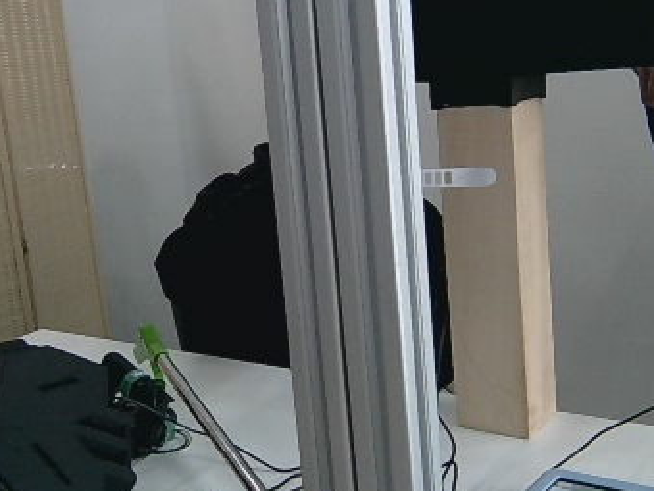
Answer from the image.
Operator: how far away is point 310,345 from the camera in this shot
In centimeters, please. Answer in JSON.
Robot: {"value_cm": 41}
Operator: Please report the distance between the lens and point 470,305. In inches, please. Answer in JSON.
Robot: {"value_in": 42}
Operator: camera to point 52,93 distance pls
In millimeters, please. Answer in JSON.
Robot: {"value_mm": 2467}
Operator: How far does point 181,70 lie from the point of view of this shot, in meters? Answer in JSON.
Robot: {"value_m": 2.95}
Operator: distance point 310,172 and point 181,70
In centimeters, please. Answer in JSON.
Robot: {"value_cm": 266}
